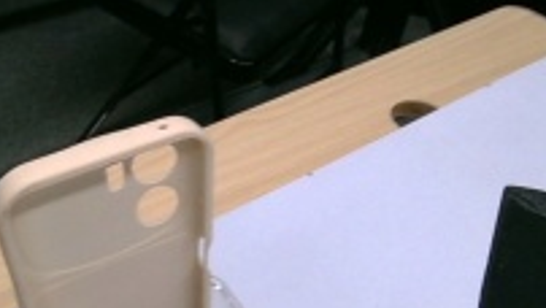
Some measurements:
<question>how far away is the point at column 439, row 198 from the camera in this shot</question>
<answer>I'd estimate 0.439 metres.</answer>
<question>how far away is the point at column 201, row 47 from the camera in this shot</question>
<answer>I'd estimate 0.947 metres.</answer>
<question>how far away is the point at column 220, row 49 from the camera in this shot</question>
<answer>I'd estimate 0.963 metres.</answer>
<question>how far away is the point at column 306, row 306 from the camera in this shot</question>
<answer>I'd estimate 0.355 metres.</answer>
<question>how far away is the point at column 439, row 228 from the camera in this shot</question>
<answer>I'd estimate 0.418 metres.</answer>
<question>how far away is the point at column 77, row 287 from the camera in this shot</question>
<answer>I'd estimate 0.218 metres.</answer>
